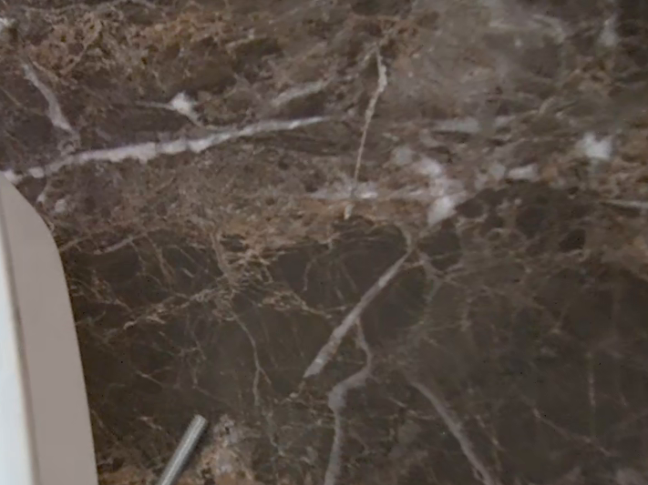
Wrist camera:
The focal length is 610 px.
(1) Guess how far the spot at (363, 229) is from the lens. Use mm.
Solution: 195 mm.
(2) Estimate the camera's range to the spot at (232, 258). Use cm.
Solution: 19.4 cm.
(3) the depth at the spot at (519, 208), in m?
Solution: 0.194 m.
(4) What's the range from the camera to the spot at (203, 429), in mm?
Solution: 175 mm.
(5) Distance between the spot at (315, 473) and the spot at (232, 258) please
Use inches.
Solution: 2.6 in.
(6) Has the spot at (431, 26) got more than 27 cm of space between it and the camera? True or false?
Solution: False.
